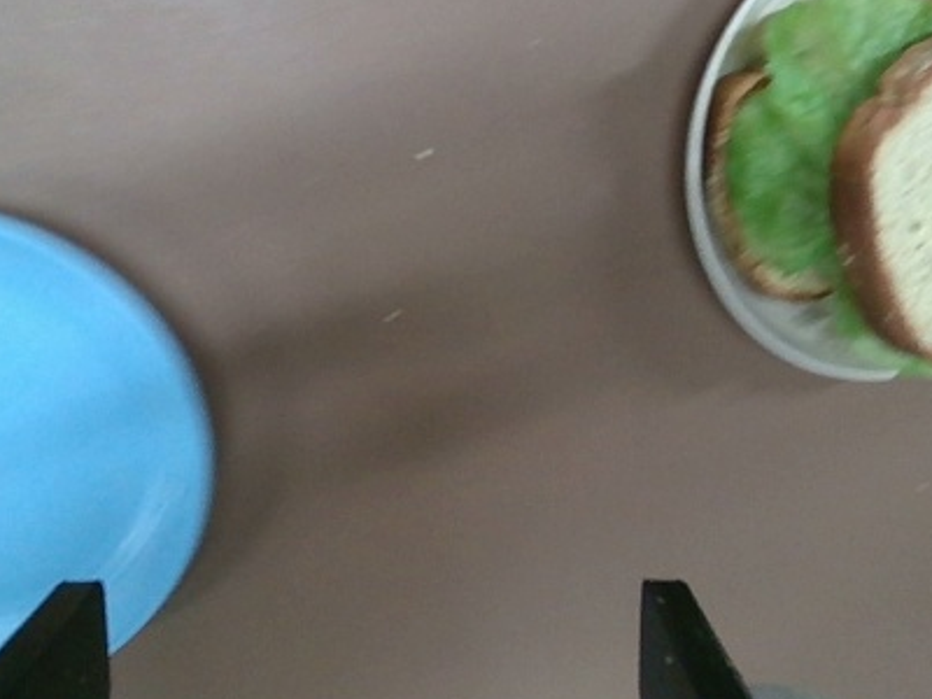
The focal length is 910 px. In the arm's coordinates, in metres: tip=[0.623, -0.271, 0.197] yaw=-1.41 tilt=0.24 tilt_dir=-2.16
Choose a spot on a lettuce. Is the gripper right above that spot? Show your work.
Lettuce: at (805, 101)
Where the gripper would land: (316, 290)
Error right in the image: about 0.181 m
Error up in the image: about 0.071 m
Image right, in the arm's axes = (cos(yaw), sin(yaw)) = (cos(-1.41), sin(-1.41)) = (0.160, -0.987)
Image up, in the arm's axes = (-sin(yaw), cos(yaw)) = (0.987, 0.160)
Move = error right * image right + error up * image up = 0.181 * (0.160, -0.987) + 0.071 * (0.987, 0.160) = (0.099, -0.167) m
New position = tip + move = (0.623, -0.271) + (0.099, -0.167) = (0.722, -0.438) m
Length of the move = sqrt(0.099^2 + (-0.167)^2) = 0.194 m
Lined up (within 0.02 m)? 0.194 >= 0.02, so no
